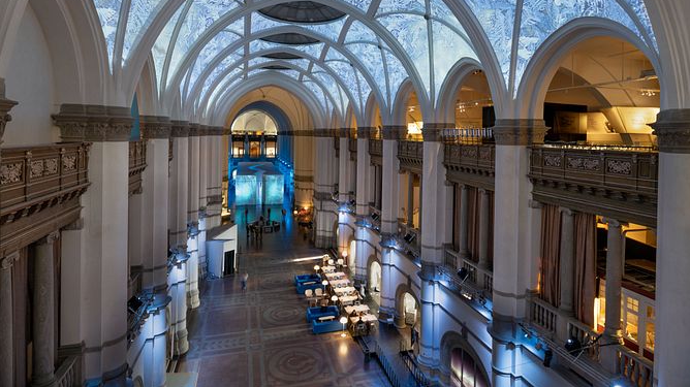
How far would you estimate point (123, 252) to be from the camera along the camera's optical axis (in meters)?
8.37

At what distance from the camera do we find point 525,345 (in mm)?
10281

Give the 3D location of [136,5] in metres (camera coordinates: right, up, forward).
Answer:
(-3.87, 3.50, 8.62)

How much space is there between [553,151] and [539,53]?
2084 mm

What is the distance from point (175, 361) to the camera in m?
15.2

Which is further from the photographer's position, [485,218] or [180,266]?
[180,266]

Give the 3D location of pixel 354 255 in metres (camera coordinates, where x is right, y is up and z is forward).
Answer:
(0.54, -3.36, 25.03)

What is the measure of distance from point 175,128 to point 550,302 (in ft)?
40.7

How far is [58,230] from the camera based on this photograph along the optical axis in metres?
7.19

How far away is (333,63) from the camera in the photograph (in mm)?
22667

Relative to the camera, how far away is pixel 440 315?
47.4 feet

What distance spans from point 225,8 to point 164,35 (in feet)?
9.43

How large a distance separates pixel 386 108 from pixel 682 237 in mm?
13158

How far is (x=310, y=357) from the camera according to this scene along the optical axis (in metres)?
15.6

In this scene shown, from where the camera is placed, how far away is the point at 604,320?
8.99 m

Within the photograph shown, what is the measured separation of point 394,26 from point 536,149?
680cm

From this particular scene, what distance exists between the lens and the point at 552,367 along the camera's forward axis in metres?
9.28

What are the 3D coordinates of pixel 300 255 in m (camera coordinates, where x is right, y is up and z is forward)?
(-2.74, -3.79, 28.30)

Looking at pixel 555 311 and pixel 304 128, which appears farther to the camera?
pixel 304 128

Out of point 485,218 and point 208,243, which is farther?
point 208,243

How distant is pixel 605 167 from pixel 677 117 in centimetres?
191

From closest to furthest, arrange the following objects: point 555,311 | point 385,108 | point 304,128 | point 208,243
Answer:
point 555,311 < point 385,108 < point 208,243 < point 304,128

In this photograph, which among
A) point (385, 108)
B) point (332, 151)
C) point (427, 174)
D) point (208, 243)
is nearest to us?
point (427, 174)
